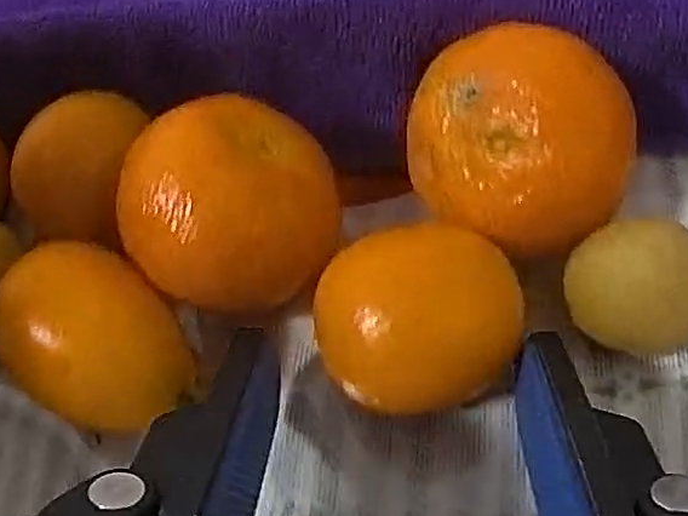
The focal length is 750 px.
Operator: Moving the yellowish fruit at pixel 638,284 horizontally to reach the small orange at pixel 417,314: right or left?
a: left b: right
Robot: a
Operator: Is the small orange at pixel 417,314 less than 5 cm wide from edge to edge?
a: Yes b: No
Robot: a
